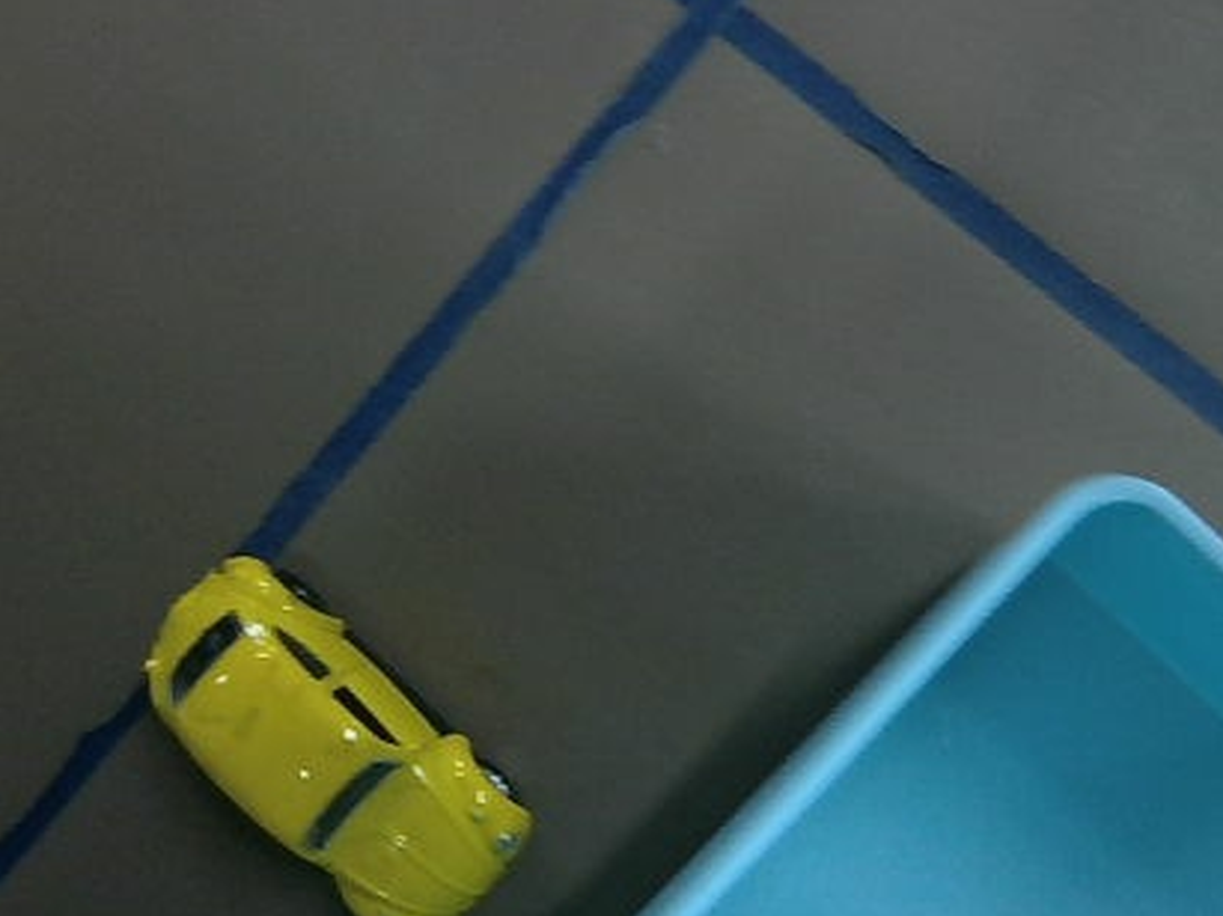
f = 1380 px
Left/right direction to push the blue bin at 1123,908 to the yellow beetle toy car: left.
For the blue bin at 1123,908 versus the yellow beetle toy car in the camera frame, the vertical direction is down.
